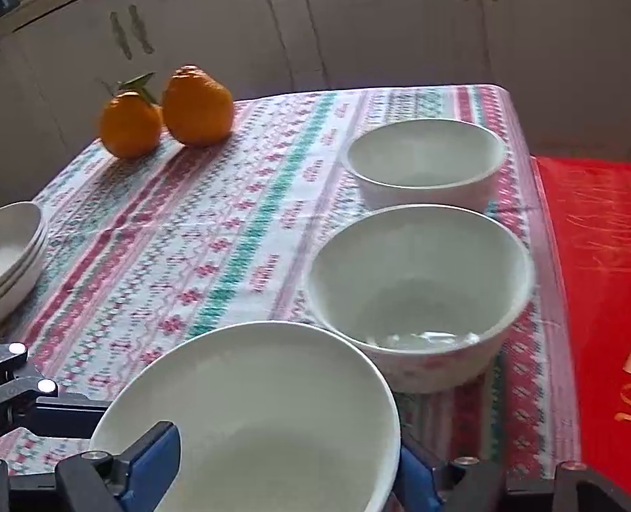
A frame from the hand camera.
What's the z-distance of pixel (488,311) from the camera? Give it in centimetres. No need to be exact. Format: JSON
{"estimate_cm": 24}

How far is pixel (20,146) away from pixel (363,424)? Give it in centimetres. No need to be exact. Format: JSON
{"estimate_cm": 163}

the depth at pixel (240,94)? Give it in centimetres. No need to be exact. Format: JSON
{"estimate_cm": 118}

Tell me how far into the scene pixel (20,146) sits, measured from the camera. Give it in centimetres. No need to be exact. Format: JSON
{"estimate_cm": 138}

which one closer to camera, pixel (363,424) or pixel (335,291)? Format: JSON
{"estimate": "pixel (363,424)"}

